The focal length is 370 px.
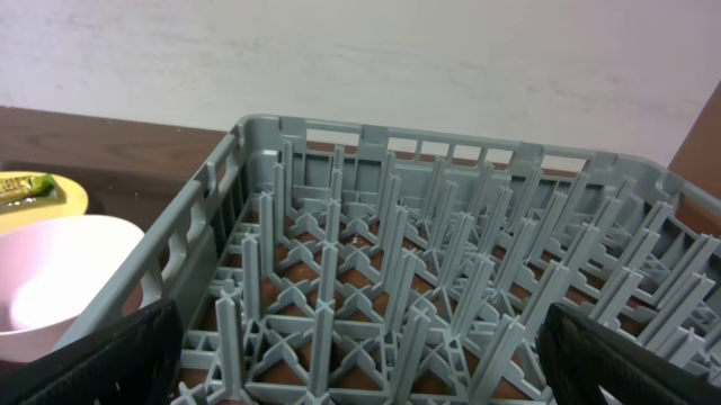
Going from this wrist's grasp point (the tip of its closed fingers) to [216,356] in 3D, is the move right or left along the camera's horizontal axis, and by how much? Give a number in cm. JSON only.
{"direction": "left", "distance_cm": 9.5}

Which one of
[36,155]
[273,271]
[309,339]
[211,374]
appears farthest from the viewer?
[36,155]

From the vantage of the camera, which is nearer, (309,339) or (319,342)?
(319,342)

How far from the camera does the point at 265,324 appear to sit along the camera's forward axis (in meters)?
0.275

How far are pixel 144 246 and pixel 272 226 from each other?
0.104 metres

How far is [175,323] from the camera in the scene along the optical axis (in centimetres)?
9.2

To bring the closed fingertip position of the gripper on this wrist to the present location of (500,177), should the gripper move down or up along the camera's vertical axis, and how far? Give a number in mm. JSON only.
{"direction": "up", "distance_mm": 64}

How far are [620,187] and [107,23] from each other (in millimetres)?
736

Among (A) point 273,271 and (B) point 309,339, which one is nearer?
(B) point 309,339

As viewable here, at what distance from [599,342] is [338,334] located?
0.222 m

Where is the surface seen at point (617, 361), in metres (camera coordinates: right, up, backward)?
(0.051, -0.031, -0.070)

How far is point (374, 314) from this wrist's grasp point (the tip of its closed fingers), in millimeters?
210

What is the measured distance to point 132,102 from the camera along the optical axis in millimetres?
588

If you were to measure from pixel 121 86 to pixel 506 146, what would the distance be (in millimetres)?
580

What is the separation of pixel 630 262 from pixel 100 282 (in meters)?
0.489

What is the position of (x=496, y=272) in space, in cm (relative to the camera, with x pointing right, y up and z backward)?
(13.7, -7.1, -35.9)

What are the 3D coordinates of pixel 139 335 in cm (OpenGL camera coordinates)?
(-4.5, -2.8, -7.5)

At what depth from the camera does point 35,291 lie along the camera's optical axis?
0.915ft

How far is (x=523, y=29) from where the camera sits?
526 millimetres

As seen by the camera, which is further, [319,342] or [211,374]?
[211,374]

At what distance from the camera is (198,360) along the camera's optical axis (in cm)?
24.8

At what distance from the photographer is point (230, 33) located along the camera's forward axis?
1.751 feet

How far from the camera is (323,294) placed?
259 mm

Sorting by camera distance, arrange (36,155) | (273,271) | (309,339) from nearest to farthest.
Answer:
1. (309,339)
2. (273,271)
3. (36,155)

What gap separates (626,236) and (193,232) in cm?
47.1

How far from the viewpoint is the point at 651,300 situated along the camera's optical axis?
13.86 inches

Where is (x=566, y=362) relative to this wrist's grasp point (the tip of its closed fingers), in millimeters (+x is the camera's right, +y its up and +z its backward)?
(50, -4, 9)
